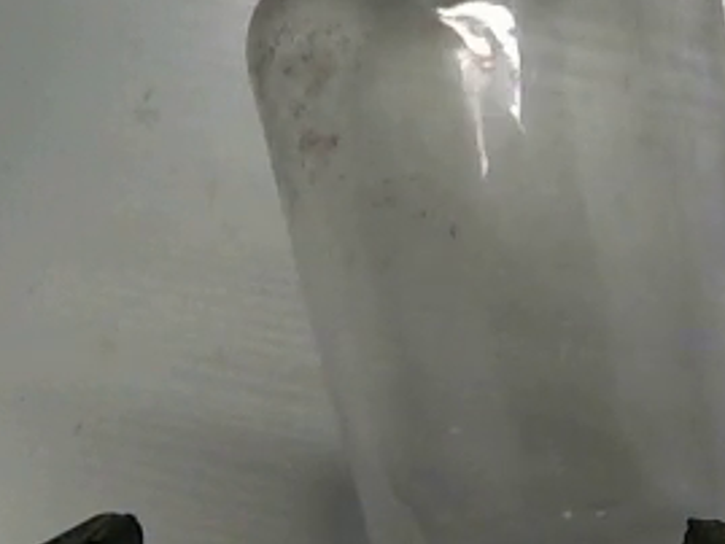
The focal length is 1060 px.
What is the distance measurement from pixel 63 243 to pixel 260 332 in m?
0.044

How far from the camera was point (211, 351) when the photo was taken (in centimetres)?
22.1

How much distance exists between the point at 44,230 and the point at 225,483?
0.209ft

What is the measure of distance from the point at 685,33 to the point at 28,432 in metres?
0.156

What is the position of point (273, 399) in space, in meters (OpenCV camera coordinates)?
(-0.018, 0.027, 0.220)

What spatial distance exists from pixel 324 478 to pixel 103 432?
4.8cm

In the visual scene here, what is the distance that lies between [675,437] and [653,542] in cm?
2.1

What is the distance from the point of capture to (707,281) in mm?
198

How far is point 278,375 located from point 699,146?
94mm

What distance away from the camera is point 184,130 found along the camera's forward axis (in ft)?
0.709

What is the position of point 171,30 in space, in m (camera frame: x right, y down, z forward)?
(-0.036, -0.045, 0.214)

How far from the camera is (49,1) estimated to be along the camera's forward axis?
0.217 m

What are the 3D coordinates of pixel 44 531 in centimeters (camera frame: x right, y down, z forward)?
(-7.0, 5.7, 23.3)

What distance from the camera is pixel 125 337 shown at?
0.224 metres

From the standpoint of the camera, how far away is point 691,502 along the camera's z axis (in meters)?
0.201

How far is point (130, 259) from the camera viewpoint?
22.2cm

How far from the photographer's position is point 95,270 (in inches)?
8.78

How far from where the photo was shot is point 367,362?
8.13 inches
